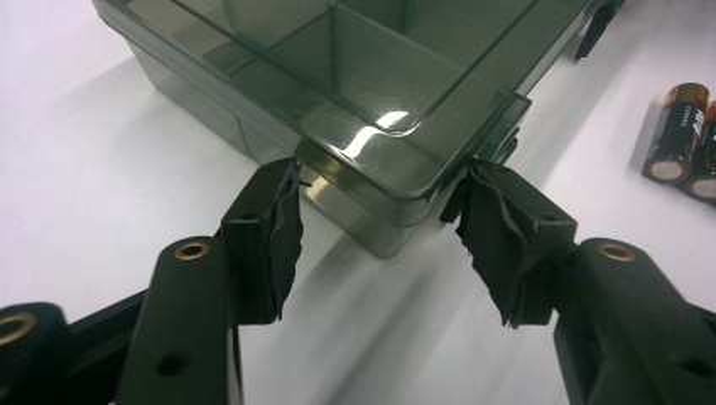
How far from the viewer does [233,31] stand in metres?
0.11

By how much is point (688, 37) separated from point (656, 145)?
107 mm

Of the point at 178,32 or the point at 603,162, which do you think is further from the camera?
the point at 603,162

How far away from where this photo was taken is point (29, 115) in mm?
146

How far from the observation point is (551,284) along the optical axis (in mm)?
75

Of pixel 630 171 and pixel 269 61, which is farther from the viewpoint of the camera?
pixel 630 171

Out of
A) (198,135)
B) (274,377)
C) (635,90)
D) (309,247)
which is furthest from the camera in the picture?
(635,90)

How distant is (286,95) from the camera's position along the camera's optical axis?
0.326 feet

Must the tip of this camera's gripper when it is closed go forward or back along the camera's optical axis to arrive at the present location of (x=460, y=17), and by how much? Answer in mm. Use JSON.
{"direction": "forward", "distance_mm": 35}

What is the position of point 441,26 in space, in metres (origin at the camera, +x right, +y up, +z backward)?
(0.035, 0.073, -0.151)

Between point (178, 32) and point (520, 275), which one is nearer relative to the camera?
point (520, 275)

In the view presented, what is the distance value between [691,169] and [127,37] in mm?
207

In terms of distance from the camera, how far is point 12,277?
113 mm

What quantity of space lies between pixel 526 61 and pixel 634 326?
0.09 m

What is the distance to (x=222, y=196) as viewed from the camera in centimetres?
13.1

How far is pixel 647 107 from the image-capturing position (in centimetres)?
16.6

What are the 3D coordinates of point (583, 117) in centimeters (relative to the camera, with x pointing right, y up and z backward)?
(10.0, 3.8, -16.1)

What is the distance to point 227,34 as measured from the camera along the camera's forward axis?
0.363 ft

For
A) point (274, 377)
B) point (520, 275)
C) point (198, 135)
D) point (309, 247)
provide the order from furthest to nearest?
point (198, 135) → point (309, 247) → point (274, 377) → point (520, 275)

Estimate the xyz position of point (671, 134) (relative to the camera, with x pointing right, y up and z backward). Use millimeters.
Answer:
(120, 26, -139)

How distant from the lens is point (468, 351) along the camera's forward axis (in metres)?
0.11

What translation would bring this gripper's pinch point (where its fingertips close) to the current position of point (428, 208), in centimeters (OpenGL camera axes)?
(0.7, 0.1, 2.1)

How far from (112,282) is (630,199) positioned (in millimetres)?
185

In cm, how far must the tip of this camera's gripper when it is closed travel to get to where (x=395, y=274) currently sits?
2.3

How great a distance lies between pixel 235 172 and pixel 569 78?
0.16 m

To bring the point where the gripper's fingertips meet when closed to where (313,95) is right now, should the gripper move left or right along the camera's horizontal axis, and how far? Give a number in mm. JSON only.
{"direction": "left", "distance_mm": 22}

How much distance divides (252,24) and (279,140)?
0.04m
